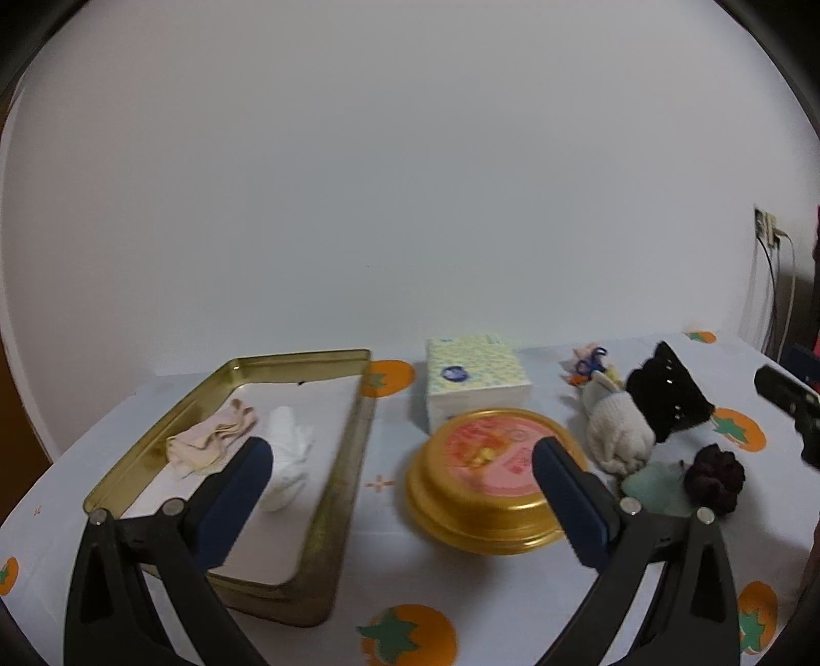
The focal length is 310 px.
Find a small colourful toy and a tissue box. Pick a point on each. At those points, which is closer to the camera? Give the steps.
Small colourful toy: at (589, 358), depth: about 32.4 cm
Tissue box: at (476, 379), depth: about 26.4 cm
Comparison: 26.4 < 32.4
Closer: tissue box
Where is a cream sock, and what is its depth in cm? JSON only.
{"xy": [615, 436], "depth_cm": 19.3}
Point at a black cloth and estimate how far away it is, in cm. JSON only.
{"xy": [666, 400], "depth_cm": 19.2}
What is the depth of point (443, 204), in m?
0.371
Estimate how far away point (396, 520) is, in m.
0.195
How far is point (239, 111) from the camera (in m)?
0.307
